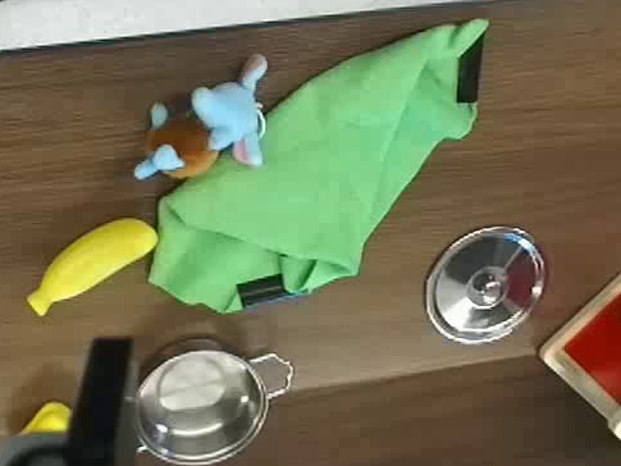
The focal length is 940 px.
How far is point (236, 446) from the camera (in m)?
0.73
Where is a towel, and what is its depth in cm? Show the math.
Location: (256, 223)
Edge pixels: (180, 299), (458, 75)
Span in the image = sqrt((458 - 180)^2 + (299 - 75)^2) = 357 px
Actual span ≈ 24.7 cm
Depth = focal length * actual span / span in the image = 940 * 24.7 / 357 = 65.0 cm
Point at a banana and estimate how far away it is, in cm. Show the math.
Location: (114, 242)
Edge pixels: (26, 298), (147, 224)
Span in the image = sqrt((147 - 26)^2 + (298 - 224)^2) = 142 px
Actual span ≈ 9.9 cm
Depth = focal length * actual span / span in the image = 940 * 9.9 / 142 = 65.5 cm
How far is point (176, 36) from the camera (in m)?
0.60
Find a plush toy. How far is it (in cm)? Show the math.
Location: (188, 137)
Edge pixels: (150, 117), (263, 117)
Span in the image = 263 - 150 = 113 px
Actual span ≈ 7.5 cm
Depth = focal length * actual span / span in the image = 940 * 7.5 / 113 = 62.4 cm
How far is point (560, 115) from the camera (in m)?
0.68
